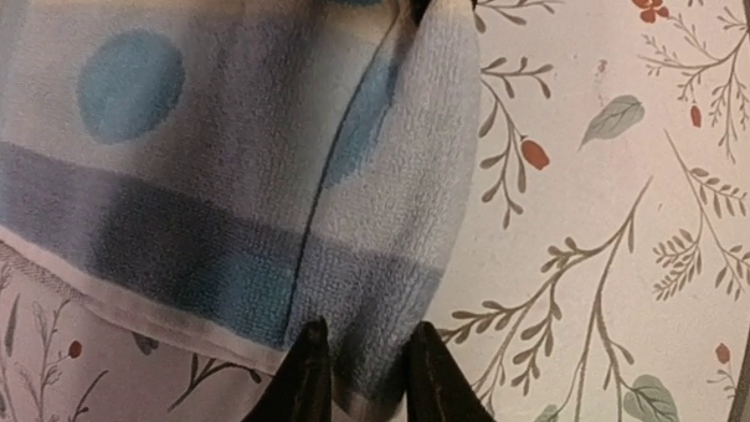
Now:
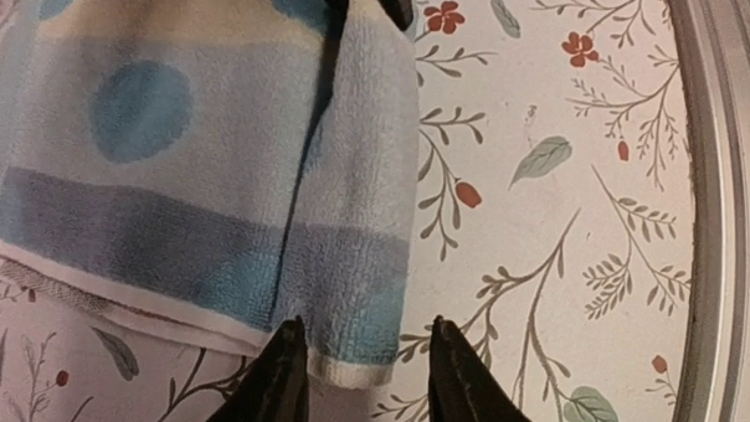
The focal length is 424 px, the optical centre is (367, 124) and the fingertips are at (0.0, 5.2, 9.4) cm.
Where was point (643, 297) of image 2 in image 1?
[712, 278]
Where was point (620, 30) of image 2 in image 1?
out of view
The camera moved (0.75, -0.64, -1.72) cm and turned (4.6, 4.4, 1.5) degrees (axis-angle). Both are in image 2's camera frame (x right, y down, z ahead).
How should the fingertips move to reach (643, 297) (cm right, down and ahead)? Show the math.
Match in image 1: (712, 278)
Lens distortion: too large to triangulate
Depth by eye ~ 12.7 cm
Right of the camera ~ 10.4 cm
Down from the camera ~ 6.5 cm
From the fingertips = (right, down, depth) - fingertips = (10.4, 6.5, 12.7) - (0.0, 5.2, 9.4) = (10.4, 1.3, 3.3) cm
Is that point where the fingertips would close? no
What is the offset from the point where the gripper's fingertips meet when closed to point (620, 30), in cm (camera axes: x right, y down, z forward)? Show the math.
Match in image 1: out of view, so can't triangulate
Depth by eye ~ 17.5 cm
Right of the camera ~ 12.1 cm
Down from the camera ~ -4.5 cm
From the fingertips = (right, down, depth) - fingertips = (12.1, -4.5, 17.5) - (0.0, 5.2, 9.4) = (12.1, -9.7, 8.1) cm
Is that point where the fingertips would close? no
